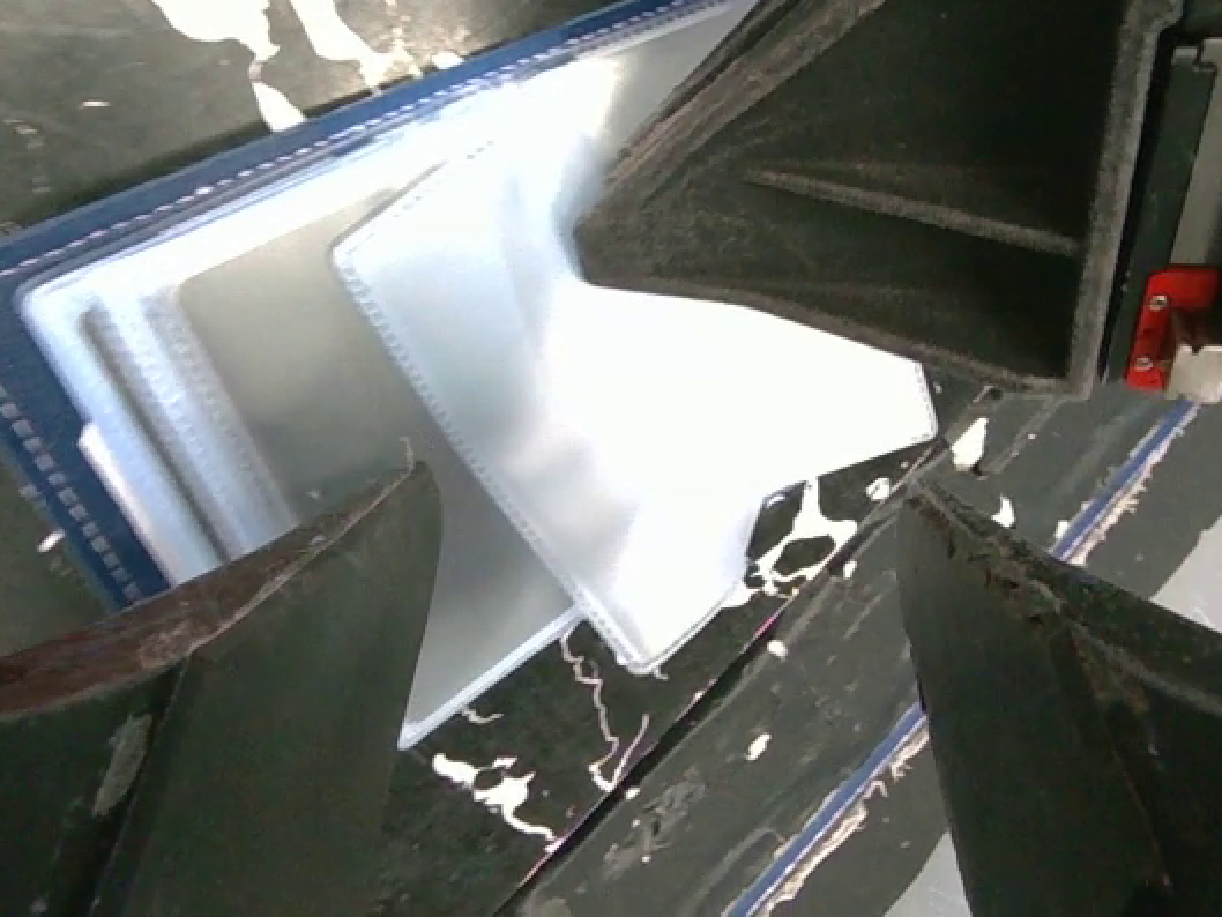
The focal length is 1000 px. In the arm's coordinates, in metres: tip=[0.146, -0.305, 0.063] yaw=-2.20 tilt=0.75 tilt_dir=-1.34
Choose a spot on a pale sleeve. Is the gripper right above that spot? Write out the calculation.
Pale sleeve: pixel (636, 409)
Spot straight below the gripper: (537, 399)
Gap right in the picture: about 0.021 m
Gap up in the picture: about -0.006 m
Picture right, in the arm's axes = (cos(yaw), sin(yaw)) = (cos(-2.20), sin(-2.20)) = (-0.589, -0.808)
Picture up, in the arm's axes = (-sin(yaw), cos(yaw)) = (0.808, -0.589)
Move = gap right * picture right + gap up * picture up = 0.021 * (-0.589, -0.808) + (-0.006) * (0.808, -0.589) = (-0.017, -0.013) m
Goal = tip + move = (0.146, -0.305) + (-0.017, -0.013) = (0.129, -0.318) m
Length of the move = sqrt((-0.017)^2 + (-0.013)^2) = 0.021 m
Lined up (within 0.02 m)? 0.021 >= 0.02, so no
